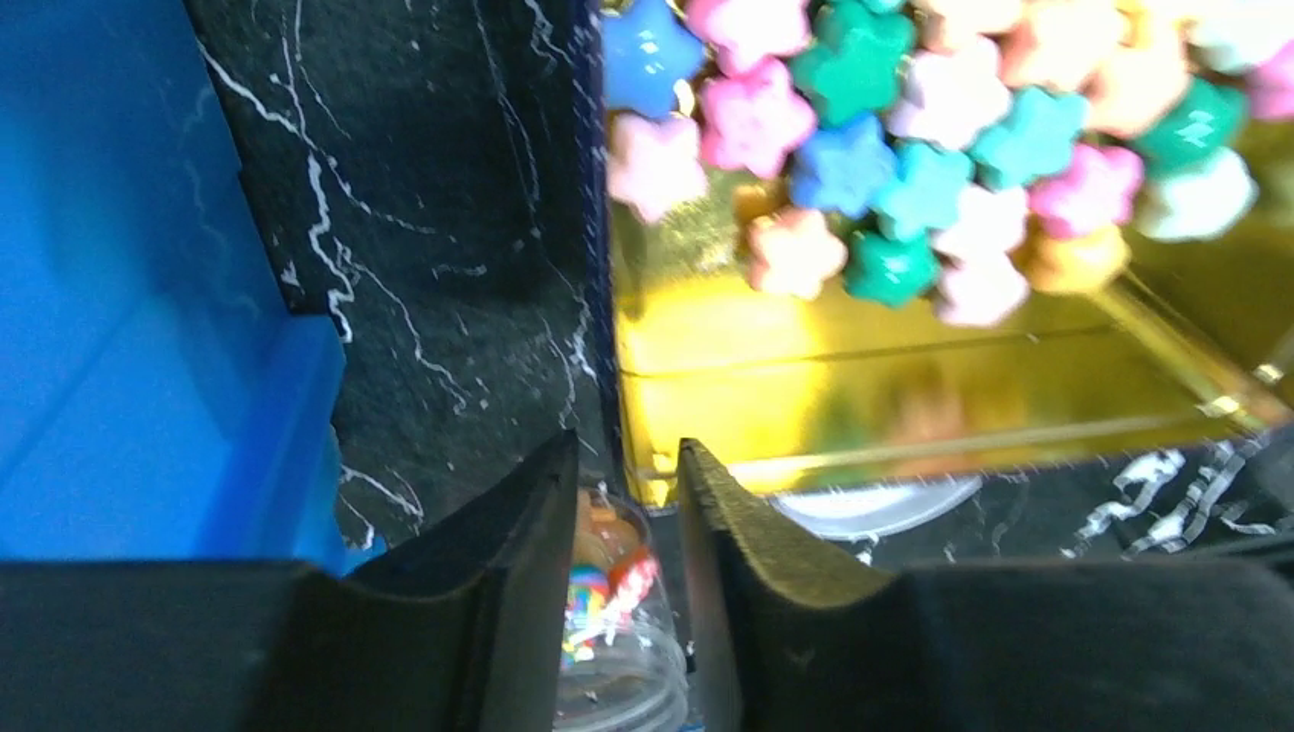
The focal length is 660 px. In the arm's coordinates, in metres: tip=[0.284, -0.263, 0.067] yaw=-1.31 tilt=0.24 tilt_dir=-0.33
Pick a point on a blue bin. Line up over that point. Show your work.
Blue bin: at (173, 464)
Spot straight below the gripper: (624, 450)
Gap right in the picture ≈ -0.077 m
Gap up in the picture ≈ 0.028 m (measured parallel to the ground, though from here the point appears below the landing spot)
Picture right, in the arm's axes = (cos(yaw), sin(yaw)) = (cos(-1.31), sin(-1.31)) = (0.258, -0.966)
Picture up, in the arm's axes = (-sin(yaw), cos(yaw)) = (0.966, 0.258)
Move = gap right × picture right + gap up × picture up = -0.077 × (0.258, -0.966) + 0.028 × (0.966, 0.258) = (0.007, 0.082) m
New position = tip + move = (0.284, -0.263) + (0.007, 0.082) = (0.291, -0.181) m
Length of the move = √(0.007² + 0.082²) = 0.082 m
Lined up already (within 0.02 m)? 0.082 ≥ 0.02, so no
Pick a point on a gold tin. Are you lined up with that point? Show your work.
Gold tin: at (833, 389)
Spot straight below the gripper: (624, 450)
Gap right in the picture ≈ 0.060 m
Gap up in the picture ≈ -0.007 m (measured parallel to the ground, though from here the point appears above the landing spot)
Picture right, in the arm's axes = (cos(yaw), sin(yaw)) = (cos(-1.31), sin(-1.31)) = (0.258, -0.966)
Picture up, in the arm's axes = (-sin(yaw), cos(yaw)) = (0.966, 0.258)
Move = gap right × picture right + gap up × picture up = 0.060 × (0.258, -0.966) + (-0.007) × (0.966, 0.258) = (0.009, -0.060) m
New position = tip + move = (0.284, -0.263) + (0.009, -0.060) = (0.293, -0.323) m
Length of the move = √(0.009² + (-0.060)²) = 0.061 m
Lined up (within 0.02 m)? 0.061 ≥ 0.02, so no
